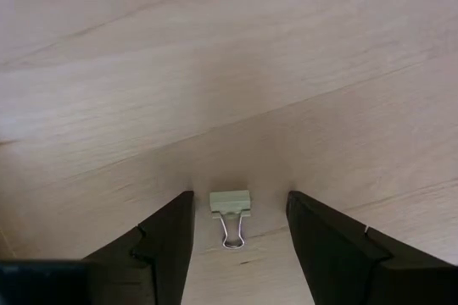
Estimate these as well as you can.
Input: Where does the small silvery clip @ [229, 202] sit laterally compared with the fingertips? Measure in millimetres.
Output: Left by 2 mm
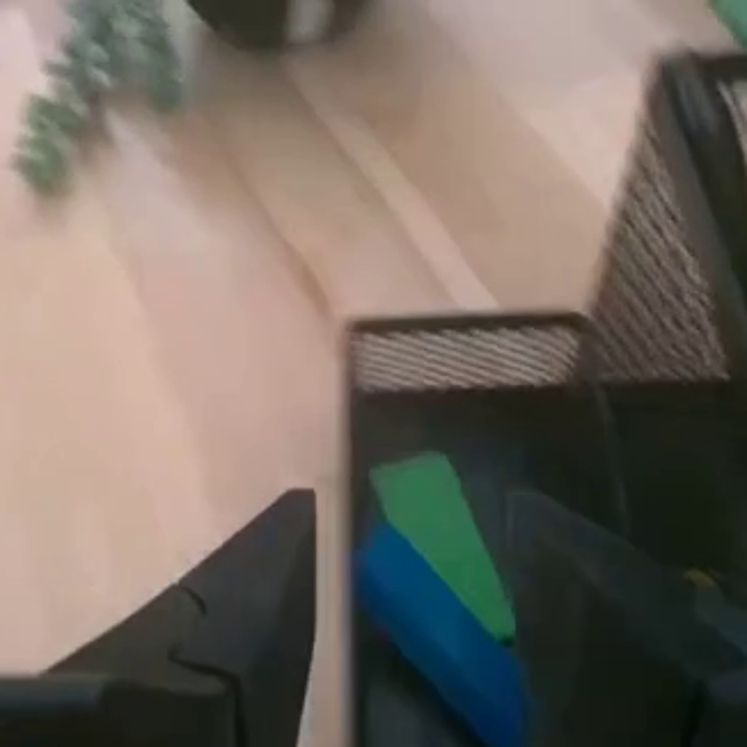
Input: Where does the small blue block sit laterally compared with the fingertips? Measure in millimetres.
Output: Right by 8 mm
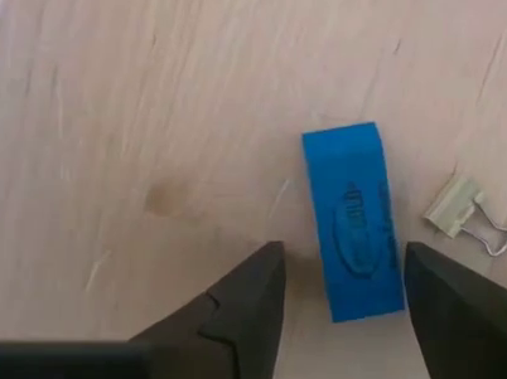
Input: Where does the small binder clip sit laterally compared with the fingertips? Measure in millimetres.
Output: Right by 31 mm
